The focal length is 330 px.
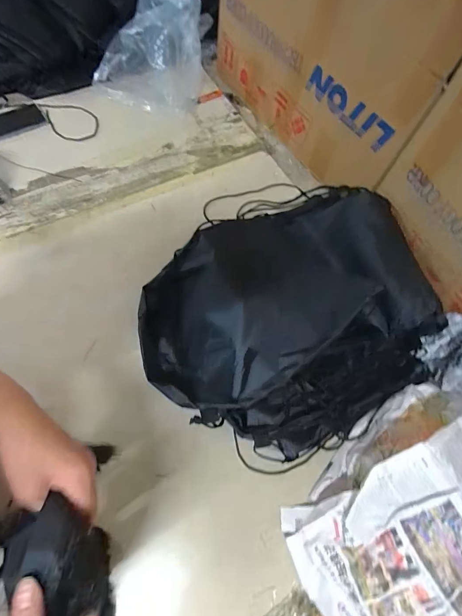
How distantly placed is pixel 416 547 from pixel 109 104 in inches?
41.31

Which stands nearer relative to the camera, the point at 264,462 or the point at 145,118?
the point at 264,462

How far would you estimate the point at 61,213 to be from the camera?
0.684 meters

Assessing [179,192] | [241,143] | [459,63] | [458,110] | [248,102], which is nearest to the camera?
[459,63]

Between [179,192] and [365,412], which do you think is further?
[179,192]

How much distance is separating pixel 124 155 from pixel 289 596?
0.877 meters

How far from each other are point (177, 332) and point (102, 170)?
1.437 ft

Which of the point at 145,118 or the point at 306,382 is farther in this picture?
the point at 145,118

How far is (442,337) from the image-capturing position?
0.639 m

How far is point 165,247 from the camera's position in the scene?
697 mm

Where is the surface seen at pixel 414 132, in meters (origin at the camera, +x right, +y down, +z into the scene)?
(0.307, -0.294, 0.563)

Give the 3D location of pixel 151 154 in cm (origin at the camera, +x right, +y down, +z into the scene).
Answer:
(-18.7, -35.9, 77.2)

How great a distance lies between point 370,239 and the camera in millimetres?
612

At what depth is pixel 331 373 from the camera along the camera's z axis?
0.573 m

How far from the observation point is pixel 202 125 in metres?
0.837

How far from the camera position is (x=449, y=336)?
2.069ft

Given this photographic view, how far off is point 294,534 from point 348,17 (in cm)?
106.4

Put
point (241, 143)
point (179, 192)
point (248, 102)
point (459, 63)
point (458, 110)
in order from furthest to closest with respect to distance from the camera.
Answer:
point (248, 102), point (241, 143), point (179, 192), point (458, 110), point (459, 63)

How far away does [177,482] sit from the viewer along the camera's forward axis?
520 mm

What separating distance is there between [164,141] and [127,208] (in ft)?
0.657

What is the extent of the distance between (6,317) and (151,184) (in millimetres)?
402

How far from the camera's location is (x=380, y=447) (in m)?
0.510

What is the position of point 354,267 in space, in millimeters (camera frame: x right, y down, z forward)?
(219, -72, 595)
